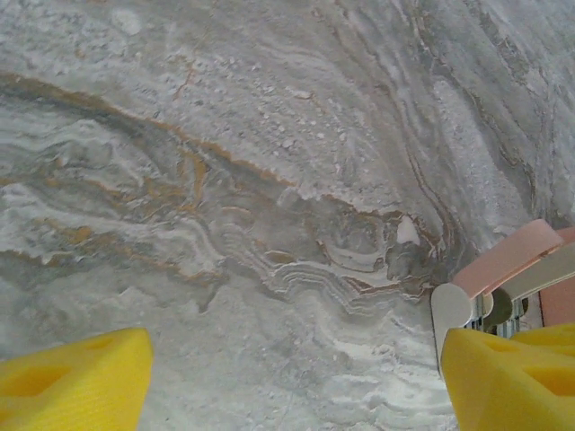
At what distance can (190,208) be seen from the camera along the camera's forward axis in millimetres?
141

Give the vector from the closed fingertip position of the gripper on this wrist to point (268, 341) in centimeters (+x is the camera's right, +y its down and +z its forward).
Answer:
(-1.2, 2.0, 6.0)

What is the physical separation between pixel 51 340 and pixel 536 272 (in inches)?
9.95

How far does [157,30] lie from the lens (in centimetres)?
14.3

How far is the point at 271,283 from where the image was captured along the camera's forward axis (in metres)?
0.16

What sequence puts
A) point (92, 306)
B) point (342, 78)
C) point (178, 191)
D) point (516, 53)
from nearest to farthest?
point (92, 306) → point (178, 191) → point (342, 78) → point (516, 53)

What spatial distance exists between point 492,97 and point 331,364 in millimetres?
275

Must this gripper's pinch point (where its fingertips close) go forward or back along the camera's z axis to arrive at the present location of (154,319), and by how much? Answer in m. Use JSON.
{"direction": "forward", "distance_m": 0.035}

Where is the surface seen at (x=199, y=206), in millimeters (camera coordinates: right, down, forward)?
(-38, -4, 143)

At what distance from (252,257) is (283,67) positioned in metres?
0.10

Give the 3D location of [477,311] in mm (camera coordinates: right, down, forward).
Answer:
(109, 56, 206)

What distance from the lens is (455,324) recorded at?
0.21 m

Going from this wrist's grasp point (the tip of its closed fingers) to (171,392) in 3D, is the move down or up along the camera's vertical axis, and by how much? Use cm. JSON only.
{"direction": "down", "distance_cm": 3.0}

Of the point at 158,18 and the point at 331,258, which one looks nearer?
the point at 158,18

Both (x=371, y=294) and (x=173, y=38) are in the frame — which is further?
(x=371, y=294)

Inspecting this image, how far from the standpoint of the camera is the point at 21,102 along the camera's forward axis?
0.11 meters

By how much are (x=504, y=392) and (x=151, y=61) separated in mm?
154

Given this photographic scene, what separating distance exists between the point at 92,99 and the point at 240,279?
88 millimetres

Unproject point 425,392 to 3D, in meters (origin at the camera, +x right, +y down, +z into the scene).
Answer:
(0.079, 0.105, 0.207)

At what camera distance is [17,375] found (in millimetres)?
68

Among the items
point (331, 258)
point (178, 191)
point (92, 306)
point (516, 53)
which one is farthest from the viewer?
point (516, 53)

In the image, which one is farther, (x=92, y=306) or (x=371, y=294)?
(x=371, y=294)

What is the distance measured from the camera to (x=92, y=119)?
125 millimetres

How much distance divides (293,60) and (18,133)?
0.12 m

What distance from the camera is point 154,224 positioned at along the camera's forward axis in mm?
132

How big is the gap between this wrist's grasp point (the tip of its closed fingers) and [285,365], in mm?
71

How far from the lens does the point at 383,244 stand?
0.20m
